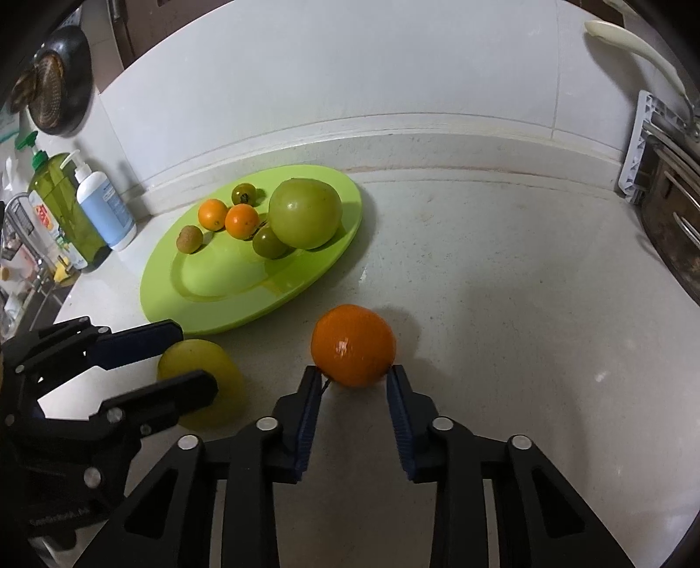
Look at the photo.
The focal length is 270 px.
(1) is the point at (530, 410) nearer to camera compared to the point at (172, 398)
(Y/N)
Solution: N
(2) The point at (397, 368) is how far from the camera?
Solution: The camera is 11 cm from the point at (397, 368).
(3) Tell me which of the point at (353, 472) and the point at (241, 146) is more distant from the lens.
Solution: The point at (241, 146) is farther.
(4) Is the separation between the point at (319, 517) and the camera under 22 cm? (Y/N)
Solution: Y
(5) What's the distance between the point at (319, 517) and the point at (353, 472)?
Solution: About 3 cm apart.
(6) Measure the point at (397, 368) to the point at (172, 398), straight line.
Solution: I get 10 cm.
